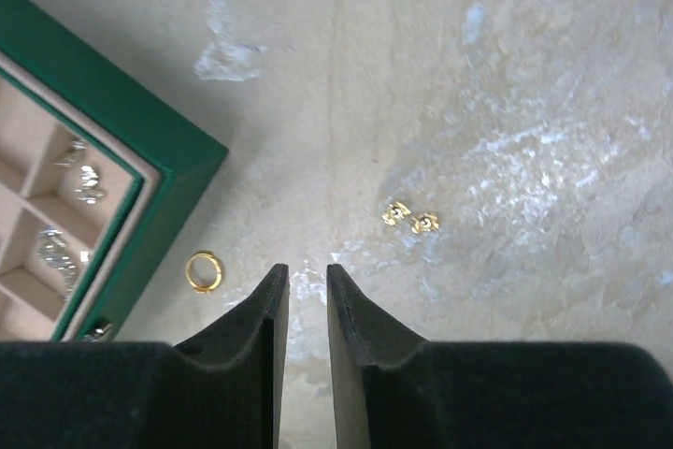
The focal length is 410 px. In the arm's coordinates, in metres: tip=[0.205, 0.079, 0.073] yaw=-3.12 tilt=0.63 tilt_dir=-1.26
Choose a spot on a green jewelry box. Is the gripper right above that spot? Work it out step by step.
Green jewelry box: pixel (51, 150)
Going straight down, the gripper lands at: (334, 224)
Offset right in the image ≈ -0.113 m
Offset up in the image ≈ 0.041 m
Image right, in the arm's axes = (cos(yaw), sin(yaw)) = (cos(-3.12), sin(-3.12)) = (-1.000, -0.022)
Image up, in the arm's axes = (-sin(yaw), cos(yaw)) = (0.022, -1.000)
Move = offset right * image right + offset up * image up = -0.113 * (-1.000, -0.022) + 0.041 * (0.022, -1.000) = (0.114, -0.039) m
Target = tip + move = (0.205, 0.079) + (0.114, -0.039) = (0.319, 0.040) m
Distance to move = sqrt(0.114^2 + (-0.039)^2) = 0.120 m
Lined up (within 0.02 m)? 0.120 >= 0.02, so no
